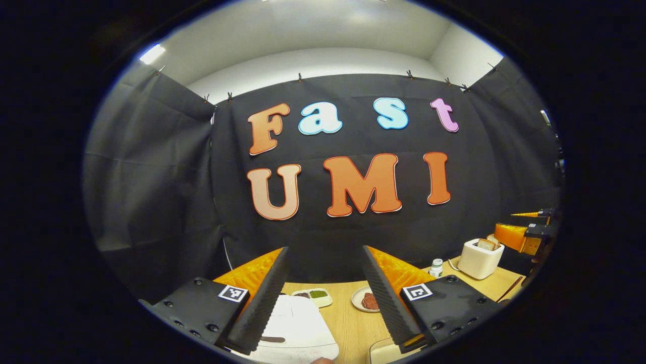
Along the viewing direction, how far away is the two-part dish seen at [314, 296]? I need it in centimetres. Don't use digits.
Answer:
fifty-five centimetres
Say the depth of the plate seen at [358, 303]. I need it in centimetres. Don't use digits.
Answer:
forty-six centimetres
Estimate the distance between the camera and the small bottle seen at [436, 267]. I need it in centimetres. Don't use digits.
Answer:
fifty-two centimetres
In three-dimensional space, how far apart are pixel [233, 119] and the small bottle seen at [436, 267]? I need it in centimetres. Don't use digits.
Answer:
one hundred fifty-six centimetres
